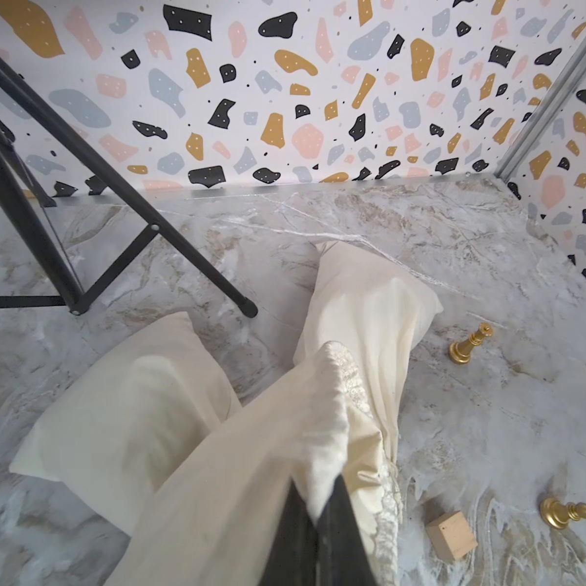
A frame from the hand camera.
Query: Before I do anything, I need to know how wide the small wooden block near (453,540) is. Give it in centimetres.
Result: 3.9 cm wide.
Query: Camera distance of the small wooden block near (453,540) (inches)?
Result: That's 12.0 in.
